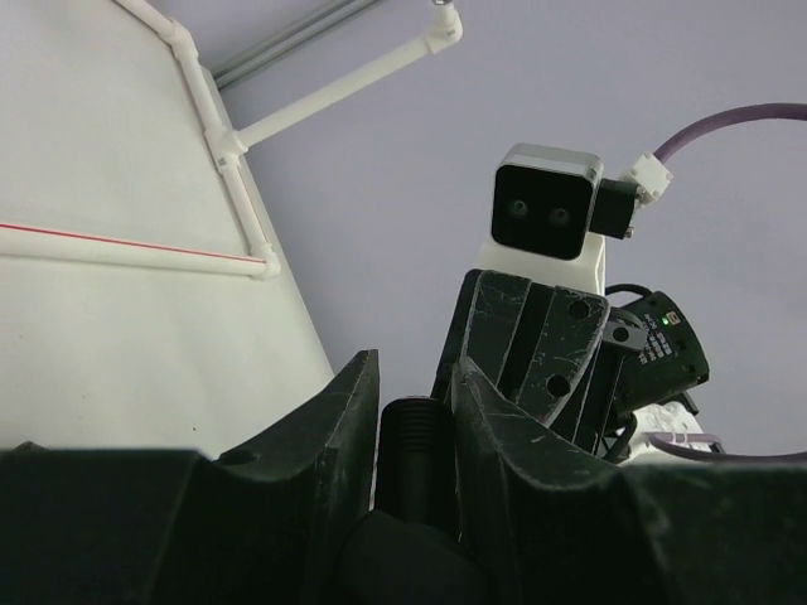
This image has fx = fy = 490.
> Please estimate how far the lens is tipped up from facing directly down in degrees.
79
